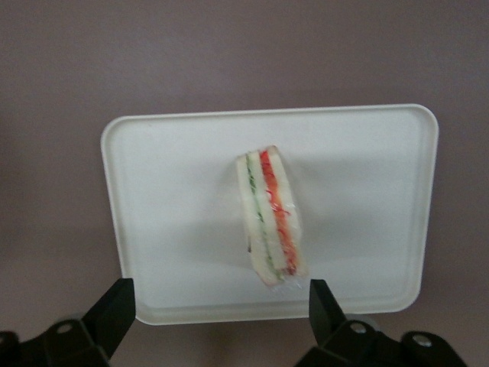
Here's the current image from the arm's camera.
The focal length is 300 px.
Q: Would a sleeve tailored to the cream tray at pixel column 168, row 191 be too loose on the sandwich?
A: yes
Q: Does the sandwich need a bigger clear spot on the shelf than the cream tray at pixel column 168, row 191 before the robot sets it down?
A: no
